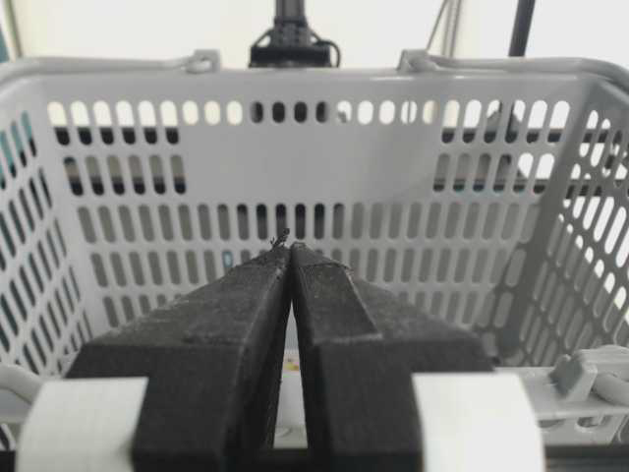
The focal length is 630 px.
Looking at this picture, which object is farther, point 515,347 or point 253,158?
point 515,347

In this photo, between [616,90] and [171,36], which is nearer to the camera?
[616,90]

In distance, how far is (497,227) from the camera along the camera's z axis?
0.541m

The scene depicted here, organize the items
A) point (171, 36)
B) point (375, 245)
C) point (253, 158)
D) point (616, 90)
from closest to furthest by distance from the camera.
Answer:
point (616, 90) < point (253, 158) < point (375, 245) < point (171, 36)

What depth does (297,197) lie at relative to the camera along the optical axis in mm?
505

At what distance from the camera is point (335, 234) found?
0.549 metres

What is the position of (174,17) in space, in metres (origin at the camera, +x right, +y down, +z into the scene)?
(-0.259, -0.434, 1.260)

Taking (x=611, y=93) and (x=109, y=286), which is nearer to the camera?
(x=611, y=93)

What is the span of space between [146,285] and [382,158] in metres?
0.232

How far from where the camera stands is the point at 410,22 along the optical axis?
127.5 cm

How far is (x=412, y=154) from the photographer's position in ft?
1.608

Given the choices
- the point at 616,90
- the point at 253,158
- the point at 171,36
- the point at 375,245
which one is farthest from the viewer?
the point at 171,36

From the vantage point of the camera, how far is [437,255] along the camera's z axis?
0.550m

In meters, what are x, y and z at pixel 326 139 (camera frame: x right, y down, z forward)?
(0.018, -0.071, 0.476)

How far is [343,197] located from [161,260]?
16.6 centimetres

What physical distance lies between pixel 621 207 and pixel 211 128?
29.5 cm

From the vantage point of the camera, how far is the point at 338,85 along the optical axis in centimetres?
43.6

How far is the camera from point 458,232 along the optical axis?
21.36 inches

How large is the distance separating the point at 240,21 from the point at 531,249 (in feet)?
2.971

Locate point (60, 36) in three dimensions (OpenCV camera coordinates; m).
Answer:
(-0.497, -0.400, 1.277)

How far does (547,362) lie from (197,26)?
1.015 metres

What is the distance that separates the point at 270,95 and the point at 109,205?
0.543 feet

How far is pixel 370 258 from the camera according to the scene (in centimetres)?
56.2
